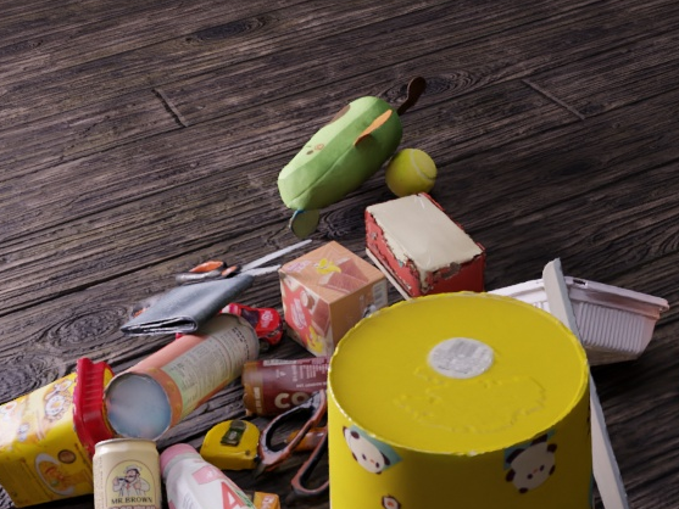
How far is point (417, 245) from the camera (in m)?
1.252
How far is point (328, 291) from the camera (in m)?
1.166
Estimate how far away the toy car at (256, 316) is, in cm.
123.5
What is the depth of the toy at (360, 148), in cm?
141.1
